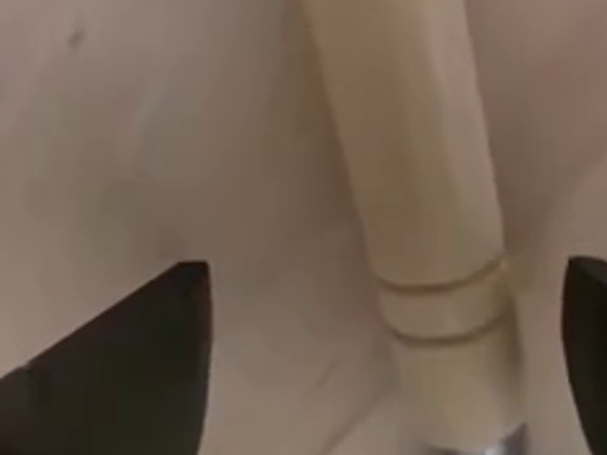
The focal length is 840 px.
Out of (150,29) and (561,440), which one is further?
(561,440)

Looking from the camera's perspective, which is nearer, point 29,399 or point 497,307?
point 29,399

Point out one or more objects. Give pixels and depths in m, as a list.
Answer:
- wooden-handled hand rake [397,70]: 0.091 m

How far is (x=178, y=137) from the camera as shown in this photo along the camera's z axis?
10.9cm

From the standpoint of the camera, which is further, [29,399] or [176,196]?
[176,196]

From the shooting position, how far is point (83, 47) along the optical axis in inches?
4.13

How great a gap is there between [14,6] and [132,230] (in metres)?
0.033

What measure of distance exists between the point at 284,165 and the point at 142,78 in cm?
2.2

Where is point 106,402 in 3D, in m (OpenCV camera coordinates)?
(-0.016, 0.014, 0.068)

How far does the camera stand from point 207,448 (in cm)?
12.4

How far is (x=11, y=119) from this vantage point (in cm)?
10.7

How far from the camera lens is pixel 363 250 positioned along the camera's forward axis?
0.115 meters

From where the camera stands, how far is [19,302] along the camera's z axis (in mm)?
115

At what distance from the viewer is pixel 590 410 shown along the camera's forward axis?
0.100 metres

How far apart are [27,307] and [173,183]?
0.027 metres

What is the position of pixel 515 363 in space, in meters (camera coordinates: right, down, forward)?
(0.027, 0.017, 0.107)

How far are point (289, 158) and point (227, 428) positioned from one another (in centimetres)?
4.1

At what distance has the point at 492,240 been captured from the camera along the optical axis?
100mm
